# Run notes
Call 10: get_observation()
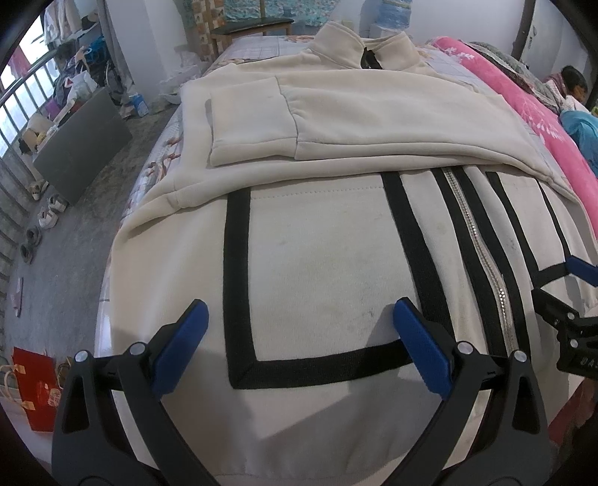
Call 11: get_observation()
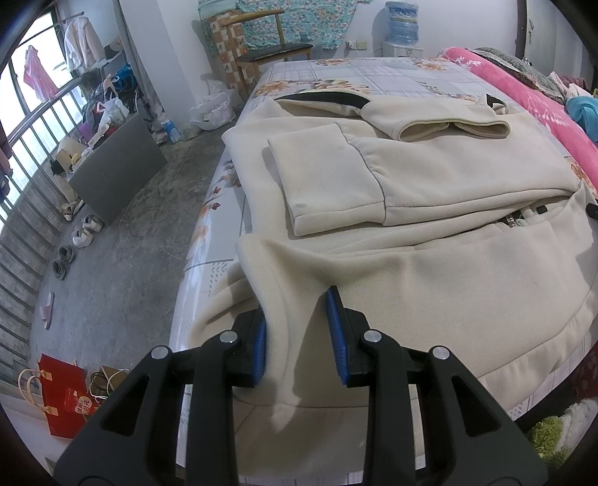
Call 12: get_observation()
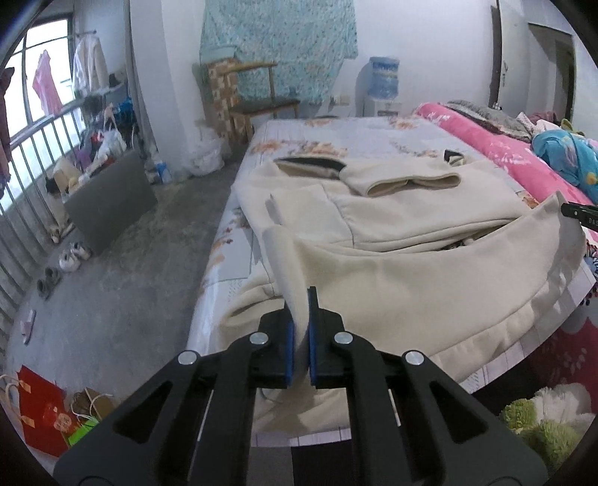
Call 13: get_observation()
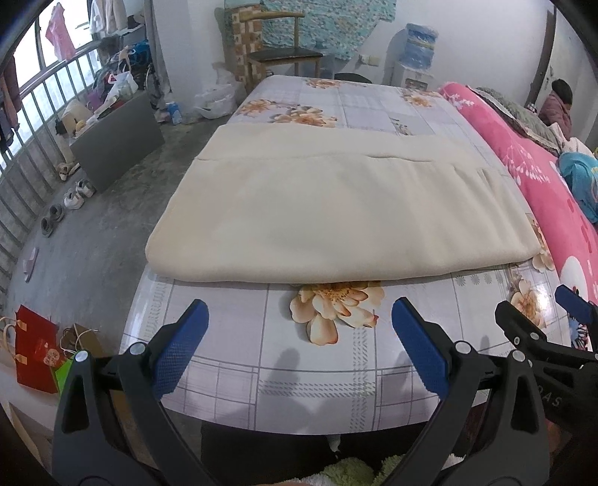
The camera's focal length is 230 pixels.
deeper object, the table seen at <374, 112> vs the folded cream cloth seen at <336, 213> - the table
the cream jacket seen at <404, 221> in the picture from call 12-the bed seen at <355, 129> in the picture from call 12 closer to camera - the cream jacket
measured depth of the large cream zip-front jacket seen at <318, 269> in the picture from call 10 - 4.9 in
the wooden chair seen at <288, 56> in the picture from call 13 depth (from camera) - 40.2 in
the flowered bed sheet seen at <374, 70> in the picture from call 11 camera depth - 15.3 in
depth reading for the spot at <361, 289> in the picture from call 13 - 8.3 in
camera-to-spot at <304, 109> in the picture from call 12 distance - 71.4 in
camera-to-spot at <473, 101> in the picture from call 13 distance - 19.1 in
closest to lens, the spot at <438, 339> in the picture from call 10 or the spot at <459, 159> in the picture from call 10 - the spot at <438, 339> in the picture from call 10
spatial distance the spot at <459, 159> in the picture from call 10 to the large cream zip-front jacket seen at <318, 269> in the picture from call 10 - 6.2 in
